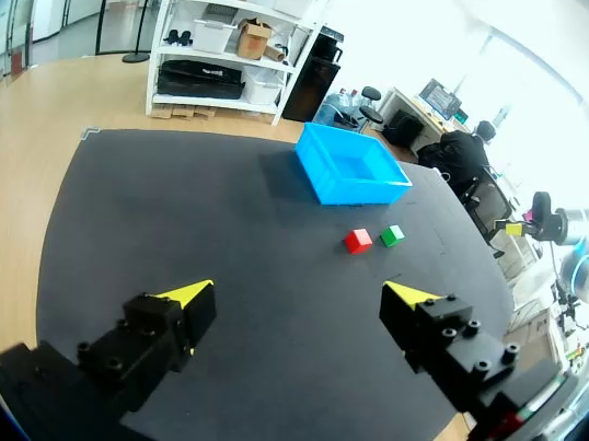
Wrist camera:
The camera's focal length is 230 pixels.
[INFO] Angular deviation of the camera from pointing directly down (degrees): 44
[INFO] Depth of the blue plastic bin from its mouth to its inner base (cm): 6.6
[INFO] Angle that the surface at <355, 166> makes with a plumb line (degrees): 87
